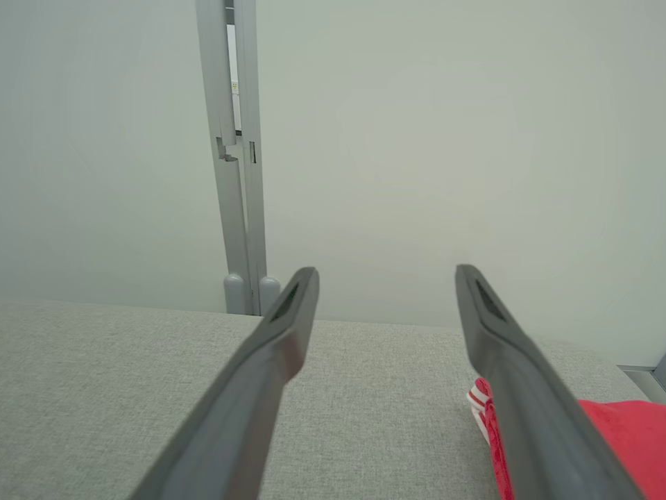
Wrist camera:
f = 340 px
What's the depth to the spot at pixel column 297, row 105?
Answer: Approximately 53.9cm
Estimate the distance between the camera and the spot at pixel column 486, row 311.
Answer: Approximately 8.5cm
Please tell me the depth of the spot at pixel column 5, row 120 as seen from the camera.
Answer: Approximately 60.0cm
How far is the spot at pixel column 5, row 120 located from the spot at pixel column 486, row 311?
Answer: Approximately 80.9cm
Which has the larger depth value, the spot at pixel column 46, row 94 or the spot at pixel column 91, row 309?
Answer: The spot at pixel column 46, row 94
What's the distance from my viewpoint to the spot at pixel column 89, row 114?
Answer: Approximately 58.1cm
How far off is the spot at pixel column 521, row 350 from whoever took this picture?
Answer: Approximately 7.3cm
